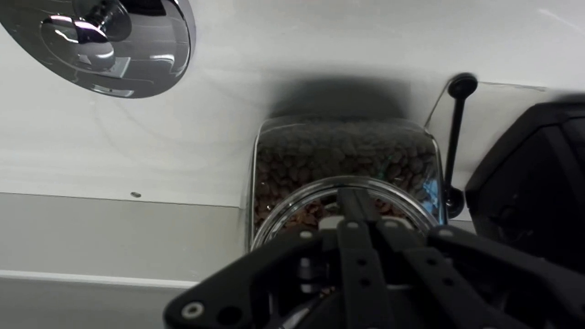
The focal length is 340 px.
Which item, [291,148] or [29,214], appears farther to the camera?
[29,214]

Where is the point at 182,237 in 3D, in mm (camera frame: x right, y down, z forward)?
(-131, 84, 394)

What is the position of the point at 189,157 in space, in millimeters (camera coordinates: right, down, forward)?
(-111, -10, 353)

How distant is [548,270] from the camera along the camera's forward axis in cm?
10.0

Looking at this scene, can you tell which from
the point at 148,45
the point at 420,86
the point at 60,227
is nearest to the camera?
the point at 148,45

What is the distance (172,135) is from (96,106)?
0.227 ft

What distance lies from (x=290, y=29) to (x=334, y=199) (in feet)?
0.422

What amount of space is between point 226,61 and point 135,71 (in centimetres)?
7.0

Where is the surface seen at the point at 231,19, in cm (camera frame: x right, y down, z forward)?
(-4.3, -10.2, 23.3)

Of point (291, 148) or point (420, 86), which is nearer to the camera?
point (291, 148)

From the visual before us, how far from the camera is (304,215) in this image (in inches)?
7.33

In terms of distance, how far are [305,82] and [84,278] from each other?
32.3cm

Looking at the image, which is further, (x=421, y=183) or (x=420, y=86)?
(x=420, y=86)

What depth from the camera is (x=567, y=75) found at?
0.827ft

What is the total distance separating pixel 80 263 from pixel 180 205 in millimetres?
122

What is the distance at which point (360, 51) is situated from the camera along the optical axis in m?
0.247

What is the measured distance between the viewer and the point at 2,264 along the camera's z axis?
37.4cm

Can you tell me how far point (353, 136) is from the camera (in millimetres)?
227

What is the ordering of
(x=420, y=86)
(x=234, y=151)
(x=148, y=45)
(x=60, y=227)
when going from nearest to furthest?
(x=148, y=45) → (x=420, y=86) → (x=234, y=151) → (x=60, y=227)

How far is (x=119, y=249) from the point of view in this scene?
1.260ft

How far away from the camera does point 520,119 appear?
0.932ft

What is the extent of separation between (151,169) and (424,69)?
0.293 meters

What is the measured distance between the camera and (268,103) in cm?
29.1
